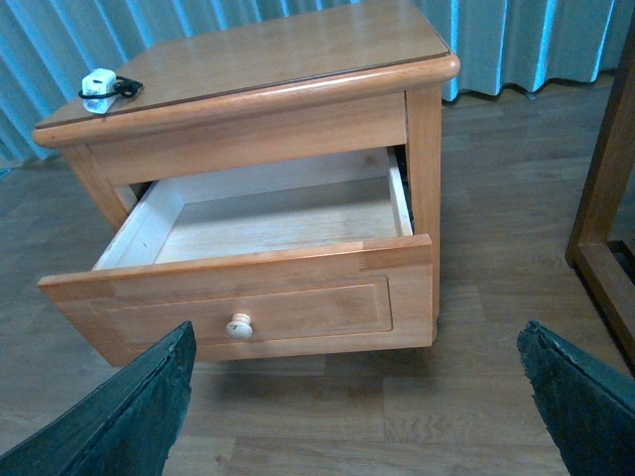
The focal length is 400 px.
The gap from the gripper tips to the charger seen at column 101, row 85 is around 442 mm.
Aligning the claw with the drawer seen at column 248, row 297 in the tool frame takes 74 mm left and 162 mm down.
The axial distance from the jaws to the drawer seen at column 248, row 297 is 220 mm.
